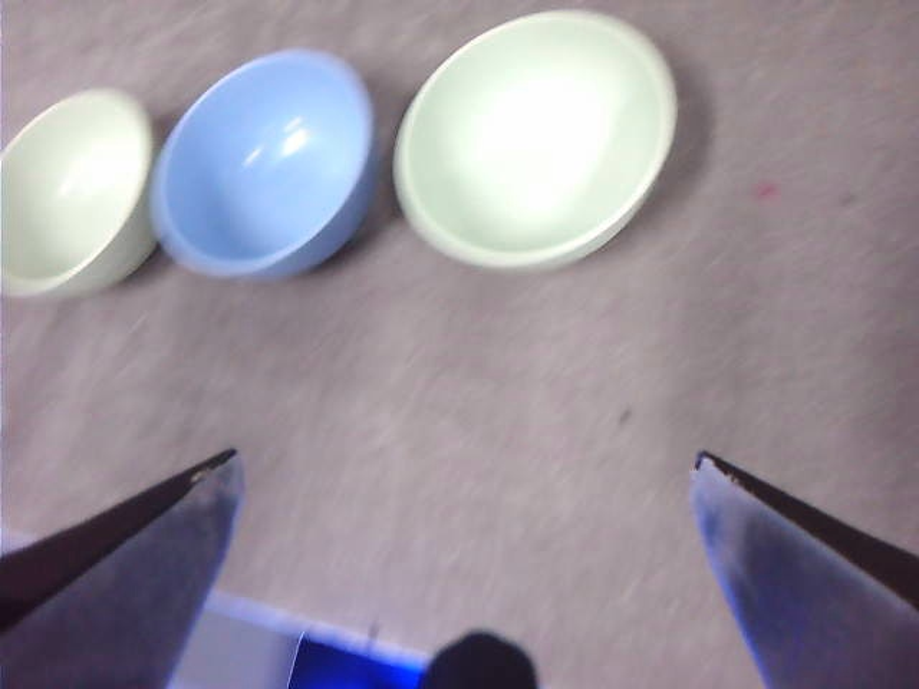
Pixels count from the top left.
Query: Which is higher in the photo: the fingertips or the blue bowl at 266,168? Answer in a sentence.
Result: In the photo, the blue bowl at 266,168 appears higher than the fingertips.
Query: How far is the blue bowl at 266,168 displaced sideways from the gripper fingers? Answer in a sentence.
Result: That's 5.3 in left.
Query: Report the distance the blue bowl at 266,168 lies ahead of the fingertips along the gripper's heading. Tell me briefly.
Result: Around 12.8 in to go.
